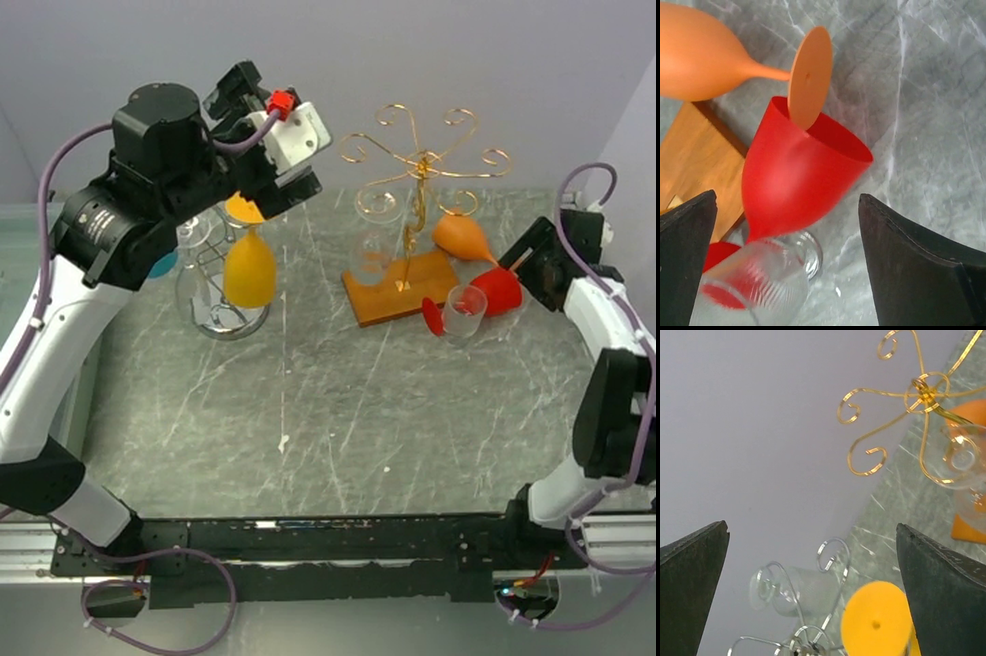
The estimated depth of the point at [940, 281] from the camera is 2.6 in.
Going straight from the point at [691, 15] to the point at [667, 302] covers 8.4 in.
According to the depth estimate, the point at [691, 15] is 8.7 in from the camera.
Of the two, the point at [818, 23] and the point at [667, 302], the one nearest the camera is the point at [667, 302].
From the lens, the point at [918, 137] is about 9.2 in away.
